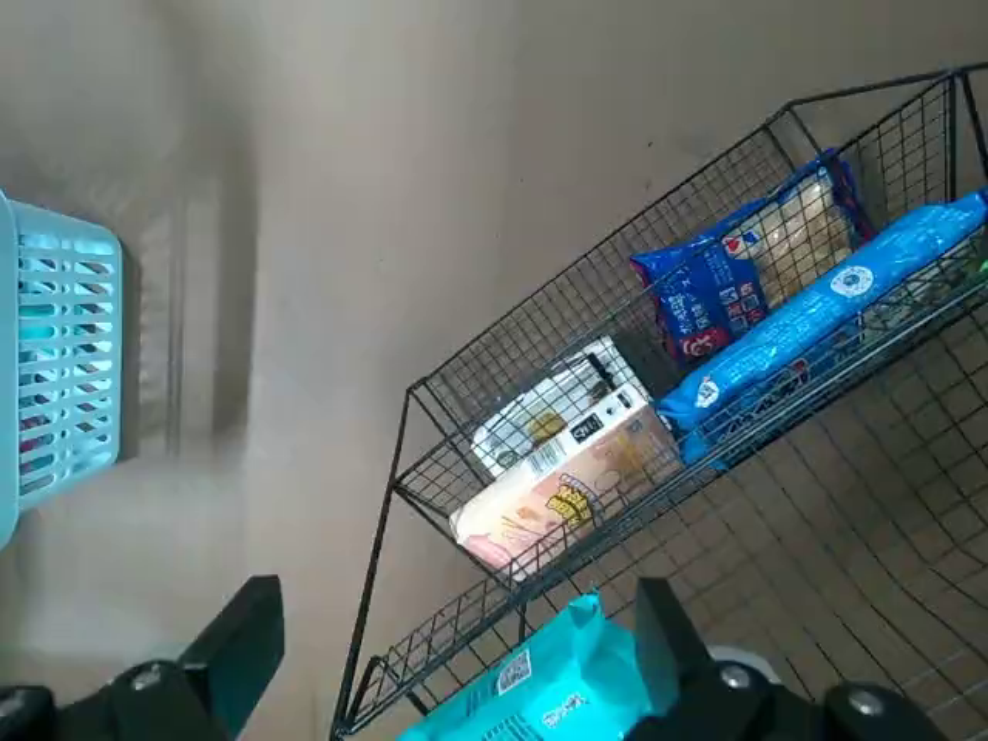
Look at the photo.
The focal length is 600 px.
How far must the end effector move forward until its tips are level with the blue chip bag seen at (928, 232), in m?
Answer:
0.208
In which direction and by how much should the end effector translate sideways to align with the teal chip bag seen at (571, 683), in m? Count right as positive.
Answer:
+0.035
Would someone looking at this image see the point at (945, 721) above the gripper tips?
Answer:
no
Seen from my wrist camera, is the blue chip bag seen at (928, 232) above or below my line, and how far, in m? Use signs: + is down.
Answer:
-0.114
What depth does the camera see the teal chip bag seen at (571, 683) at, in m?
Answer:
0.210
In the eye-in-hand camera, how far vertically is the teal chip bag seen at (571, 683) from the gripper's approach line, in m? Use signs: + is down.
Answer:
+0.061
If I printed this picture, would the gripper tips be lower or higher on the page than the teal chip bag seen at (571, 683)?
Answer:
higher
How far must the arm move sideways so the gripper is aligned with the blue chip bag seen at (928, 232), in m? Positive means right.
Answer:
+0.261
